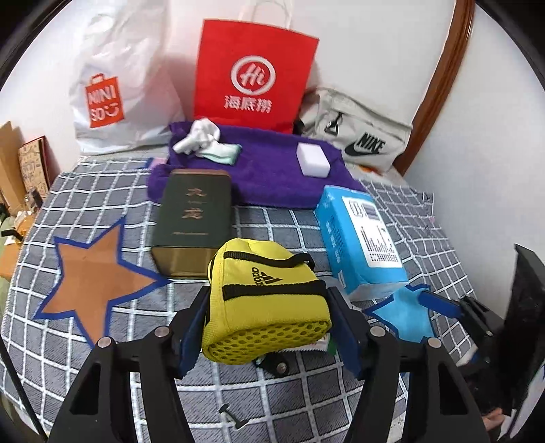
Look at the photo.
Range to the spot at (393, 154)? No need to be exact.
49 centimetres

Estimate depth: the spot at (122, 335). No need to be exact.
16 centimetres

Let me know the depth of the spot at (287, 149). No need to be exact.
44 centimetres

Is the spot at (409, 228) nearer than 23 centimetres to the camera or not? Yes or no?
no

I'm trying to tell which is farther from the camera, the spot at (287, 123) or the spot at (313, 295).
the spot at (287, 123)

